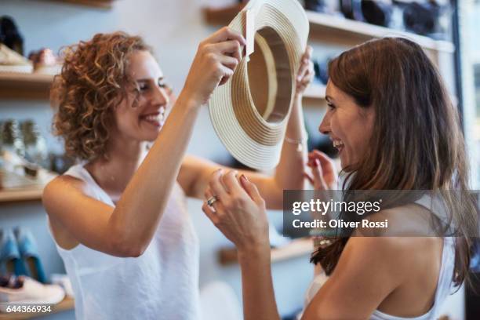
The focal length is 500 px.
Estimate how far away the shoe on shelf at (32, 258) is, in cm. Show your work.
Opposite edges: (22, 228), (38, 281)
Real size ≈ 17.7 cm
Apparent size = √((38 - 22)² + (281 - 228)²) = 55 px
Depth = focal length × real size / apparent size = 500 × 17.7 / 55 = 160.9 cm
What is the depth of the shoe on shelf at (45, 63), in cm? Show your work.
Opposite edges: (31, 62), (60, 62)
Real size ≈ 8.7 cm
Apparent size = 60 - 31 = 29 px
Depth = focal length × real size / apparent size = 500 × 8.7 / 29 = 150.0 cm
